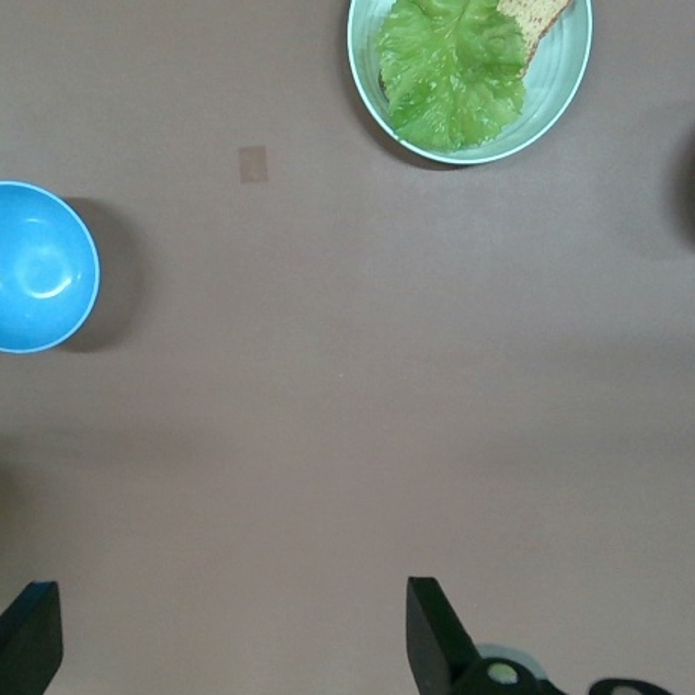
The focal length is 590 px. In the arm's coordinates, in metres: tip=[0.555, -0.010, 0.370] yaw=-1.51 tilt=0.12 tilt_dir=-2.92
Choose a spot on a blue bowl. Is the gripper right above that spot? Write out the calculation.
Blue bowl: pixel (12, 256)
Where the gripper would land: (253, 351)
Error right in the image ≈ -0.204 m
Error up in the image ≈ 0.090 m
Image right, in the arm's axes = (cos(yaw), sin(yaw)) = (cos(-1.51), sin(-1.51)) = (0.061, -0.998)
Image up, in the arm's axes = (-sin(yaw), cos(yaw)) = (0.998, 0.061)
Move = error right * image right + error up * image up = -0.204 * (0.061, -0.998) + 0.090 * (0.998, 0.061) = (0.077, 0.209) m
Target = tip + move = (0.555, -0.010) + (0.077, 0.209) = (0.632, 0.199) m
Length of the move = sqrt(0.077^2 + 0.209^2) = 0.223 m
Lined up (within 0.02 m)? 0.223 >= 0.02, so no
